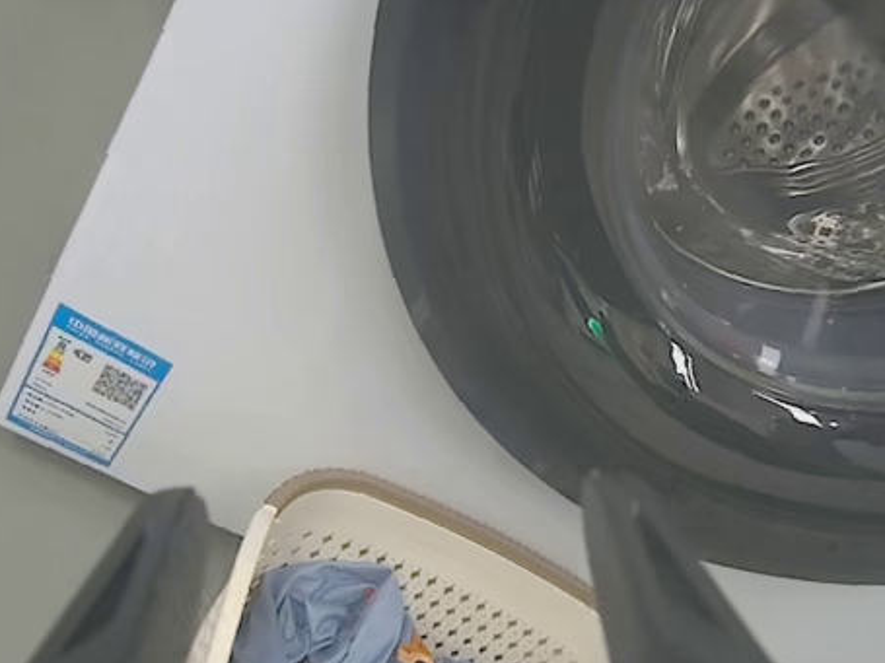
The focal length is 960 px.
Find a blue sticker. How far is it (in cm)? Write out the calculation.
Location: (88, 387)
Endpoints: (33, 362), (139, 419)
Apparent span = sqrt((139 - 33)**2 + (419 - 362)**2) = 120 px
Actual span ~ 6.4 cm
Depth = focal length * actual span / apparent span = 960 * 6.4 / 120 = 51.2 cm
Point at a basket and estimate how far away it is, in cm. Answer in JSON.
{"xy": [504, 611], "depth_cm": 58.0}
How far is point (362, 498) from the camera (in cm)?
53.1
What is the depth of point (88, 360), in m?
0.508
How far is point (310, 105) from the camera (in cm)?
40.5
